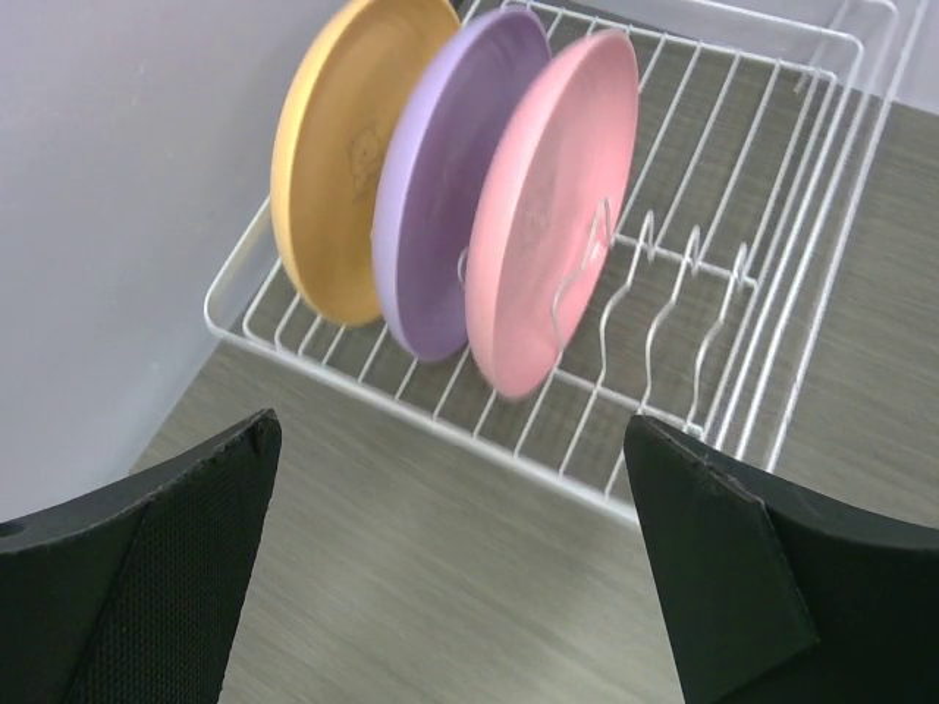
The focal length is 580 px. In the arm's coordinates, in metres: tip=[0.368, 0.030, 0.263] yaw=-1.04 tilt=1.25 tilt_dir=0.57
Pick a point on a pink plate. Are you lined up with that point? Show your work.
Pink plate: at (550, 220)
Going straight down, the gripper lands at: (503, 517)
Gap right in the picture ≈ 0.035 m
Gap up in the picture ≈ 0.148 m
Picture right, in the arm's axes = (cos(yaw), sin(yaw)) = (cos(-1.04), sin(-1.04)) = (0.506, -0.862)
Picture up, in the arm's axes = (-sin(yaw), cos(yaw)) = (0.862, 0.506)
Move = gap right · picture right + gap up · picture up = 0.035 · (0.506, -0.862) + 0.148 · (0.862, 0.506) = (0.145, 0.045) m
New position = tip + move = (0.368, 0.030) + (0.145, 0.045) = (0.513, 0.075) m
Distance to move = √(0.145² + 0.045²) = 0.152 m
Lined up (within 0.02 m)? 0.152 ≥ 0.02, so no
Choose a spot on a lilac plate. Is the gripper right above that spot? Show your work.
Lilac plate: at (440, 176)
Going straight down, the gripper lands at: (503, 517)
Gap right in the picture ≈ -0.019 m
Gap up in the picture ≈ 0.142 m
Picture right, in the arm's axes = (cos(yaw), sin(yaw)) = (cos(-1.04), sin(-1.04)) = (0.506, -0.862)
Picture up, in the arm's axes = (-sin(yaw), cos(yaw)) = (0.862, 0.506)
Move = gap right · picture right + gap up · picture up = -0.019 · (0.506, -0.862) + 0.142 · (0.862, 0.506) = (0.113, 0.088) m
New position = tip + move = (0.368, 0.030) + (0.113, 0.088) = (0.481, 0.118) m
Distance to move = √(0.113² + 0.088²) = 0.143 m
Lined up (within 0.02 m)? 0.143 ≥ 0.02, so no
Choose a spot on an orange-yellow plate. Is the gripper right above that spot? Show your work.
Orange-yellow plate: at (345, 162)
Going straight down, the gripper lands at: (503, 517)
Gap right in the picture ≈ -0.073 m
Gap up in the picture ≈ 0.169 m
Picture right, in the arm's axes = (cos(yaw), sin(yaw)) = (cos(-1.04), sin(-1.04)) = (0.506, -0.862)
Picture up, in the arm's axes = (-sin(yaw), cos(yaw)) = (0.862, 0.506)
Move = gap right · picture right + gap up · picture up = -0.073 · (0.506, -0.862) + 0.169 · (0.862, 0.506) = (0.109, 0.148) m
New position = tip + move = (0.368, 0.030) + (0.109, 0.148) = (0.477, 0.178) m
Distance to move = √(0.109² + 0.148²) = 0.184 m
Lined up (within 0.02 m)? 0.184 ≥ 0.02, so no
